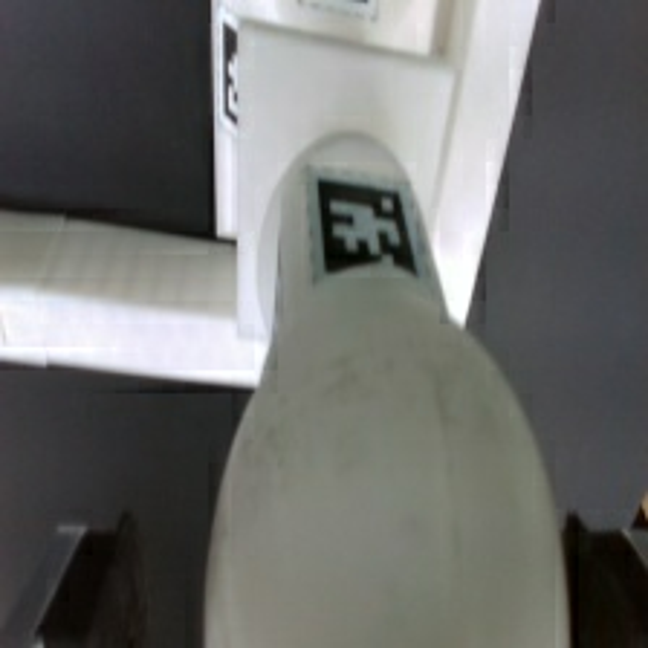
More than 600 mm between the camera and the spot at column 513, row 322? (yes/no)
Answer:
no
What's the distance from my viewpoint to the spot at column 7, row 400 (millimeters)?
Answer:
about 234 mm
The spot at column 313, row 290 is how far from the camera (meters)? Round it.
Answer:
about 0.10 m
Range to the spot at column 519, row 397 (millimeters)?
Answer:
about 250 mm
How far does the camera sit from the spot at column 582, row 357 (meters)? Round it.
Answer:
about 0.24 m
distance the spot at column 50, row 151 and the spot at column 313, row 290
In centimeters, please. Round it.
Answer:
about 15 cm
